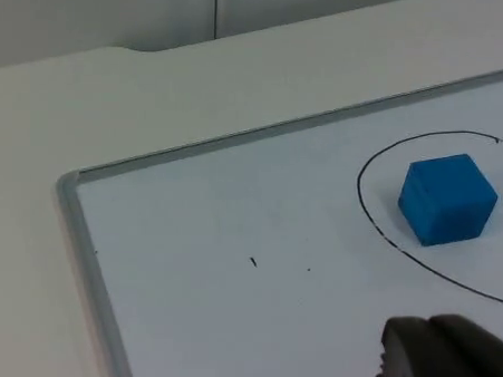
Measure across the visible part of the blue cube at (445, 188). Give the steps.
Actual size ≈ 6.8 cm
Opposite edges: (441, 158), (454, 241)
Size in pixels = √((454 − 441)² + (241 − 158)²) = 84 px
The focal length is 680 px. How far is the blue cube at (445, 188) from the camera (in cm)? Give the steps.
Depth = focal length × actual size ÷ size in pixels = 680 × 6.8 ÷ 84 = 55.0 cm
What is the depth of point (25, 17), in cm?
74.0
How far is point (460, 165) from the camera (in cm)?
55.8
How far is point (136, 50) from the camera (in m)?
0.820
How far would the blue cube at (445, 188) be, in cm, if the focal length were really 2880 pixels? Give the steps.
Depth = focal length × actual size ÷ size in pixels = 2880 × 6.8 ÷ 84 = 233.1 cm
